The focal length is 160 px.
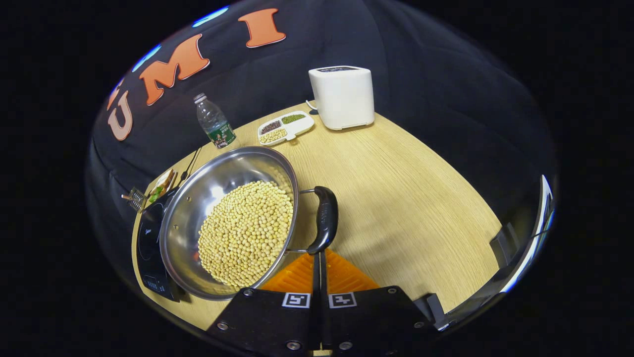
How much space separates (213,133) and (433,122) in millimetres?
791

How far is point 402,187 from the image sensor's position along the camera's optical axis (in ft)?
0.693

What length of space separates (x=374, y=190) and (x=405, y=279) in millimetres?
148

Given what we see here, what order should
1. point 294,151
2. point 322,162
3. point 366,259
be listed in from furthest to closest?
point 294,151, point 322,162, point 366,259

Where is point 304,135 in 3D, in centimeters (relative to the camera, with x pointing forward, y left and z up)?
(37.1, 3.0, 13.2)

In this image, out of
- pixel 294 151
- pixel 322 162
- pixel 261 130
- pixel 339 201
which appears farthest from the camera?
pixel 261 130

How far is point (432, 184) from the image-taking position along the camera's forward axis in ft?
0.654

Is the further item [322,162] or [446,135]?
[446,135]

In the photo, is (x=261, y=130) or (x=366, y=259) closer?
(x=366, y=259)

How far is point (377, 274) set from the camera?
0.140 meters

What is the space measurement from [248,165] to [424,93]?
2.349 ft

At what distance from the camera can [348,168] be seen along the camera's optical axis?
26.3cm

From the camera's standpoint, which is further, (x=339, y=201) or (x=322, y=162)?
(x=322, y=162)

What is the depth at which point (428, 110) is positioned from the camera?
0.483 meters

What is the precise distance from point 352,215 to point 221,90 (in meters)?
0.707

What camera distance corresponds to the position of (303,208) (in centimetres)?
22.8

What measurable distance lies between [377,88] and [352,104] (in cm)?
46.5

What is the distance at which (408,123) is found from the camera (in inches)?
24.41

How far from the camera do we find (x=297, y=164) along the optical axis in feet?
0.993

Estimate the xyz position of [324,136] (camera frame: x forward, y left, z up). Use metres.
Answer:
(0.348, -0.017, 0.121)

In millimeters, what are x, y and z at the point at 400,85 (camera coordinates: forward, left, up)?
(509, -376, 498)

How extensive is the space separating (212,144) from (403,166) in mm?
638

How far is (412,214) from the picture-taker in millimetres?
178
